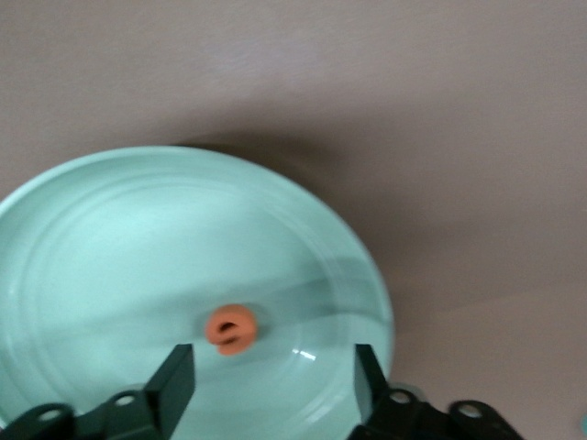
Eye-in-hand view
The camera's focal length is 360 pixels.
Guess how far point (63, 290) is from the lens. Measure in mm. Leave out the unit. -> 167
What depth does the camera see point (238, 259) at, in mm? Leave out the unit. -> 171
Where along the depth axis is point (18, 108), counting from the camera, in mm? Leave out the unit. -> 149
How far is point (18, 108) from point (345, 32), in mm? Leave out the unit. -> 141
Point (345, 32) is how far from the camera, in mm? Leave out the unit. -> 149
Which object has the greater depth, point (74, 187) or point (315, 346)? -> point (315, 346)
Next, the distance between point (238, 259) and point (74, 187). Measure in mm. Leave out the unit. -> 75
Calculate the distance from point (515, 168) to point (63, 290). Measure in mm. Leave out the unit. -> 226
